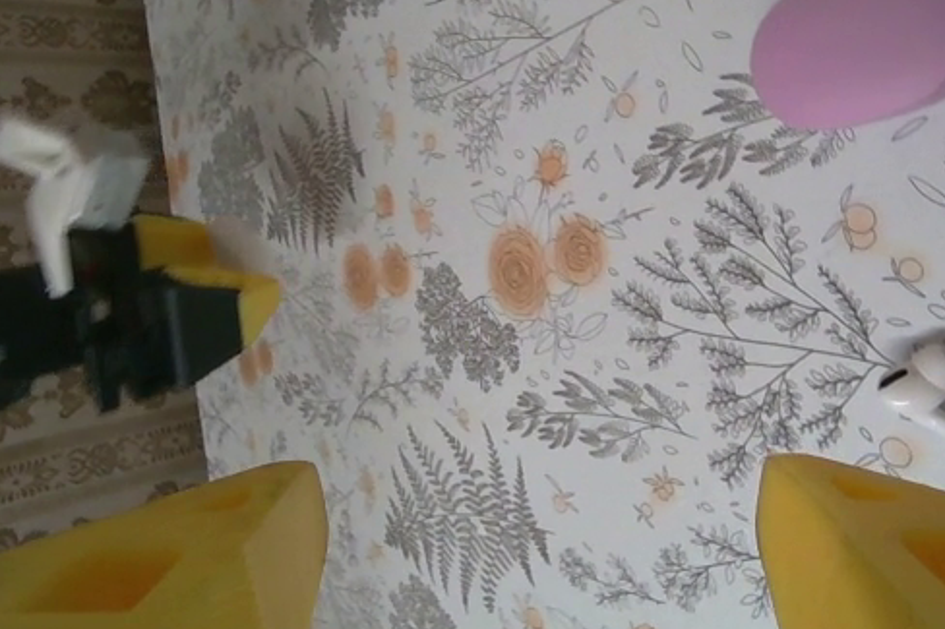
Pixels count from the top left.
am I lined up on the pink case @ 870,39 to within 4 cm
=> Nope
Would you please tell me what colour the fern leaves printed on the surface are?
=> Grey-brown
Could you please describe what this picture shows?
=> A camera looks past two yellow gripper fingers at a white surface printed with flowers and leaves, with a smooth pink object and a small glossy white item at the right and a blurry dark and yellow gripper holding something whitish at the left.
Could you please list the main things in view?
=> Yellow gripper fingers, another gripper, a pink object, a white earbud-like item, a floral-patterned surface
